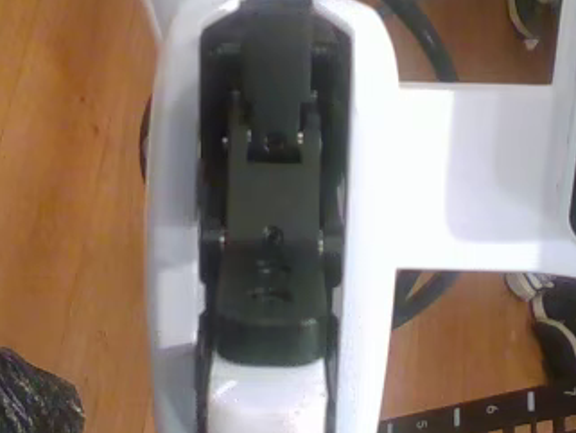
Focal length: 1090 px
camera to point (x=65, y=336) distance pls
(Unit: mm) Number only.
1781
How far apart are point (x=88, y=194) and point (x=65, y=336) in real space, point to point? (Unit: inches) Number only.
10.5
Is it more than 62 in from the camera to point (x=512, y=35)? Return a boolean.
True
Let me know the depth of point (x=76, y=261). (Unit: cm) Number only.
184.5
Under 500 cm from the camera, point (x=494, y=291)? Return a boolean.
True
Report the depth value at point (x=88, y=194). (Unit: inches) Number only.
75.2
